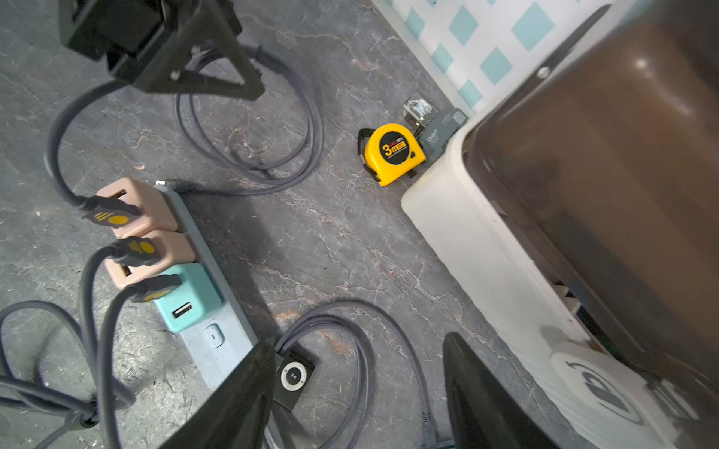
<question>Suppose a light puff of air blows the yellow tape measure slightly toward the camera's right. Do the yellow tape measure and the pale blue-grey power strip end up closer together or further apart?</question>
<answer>further apart</answer>
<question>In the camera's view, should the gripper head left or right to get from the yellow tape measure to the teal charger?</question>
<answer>left</answer>
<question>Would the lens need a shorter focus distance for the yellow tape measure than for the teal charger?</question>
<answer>no</answer>
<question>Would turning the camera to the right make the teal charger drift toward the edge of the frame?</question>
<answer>yes</answer>
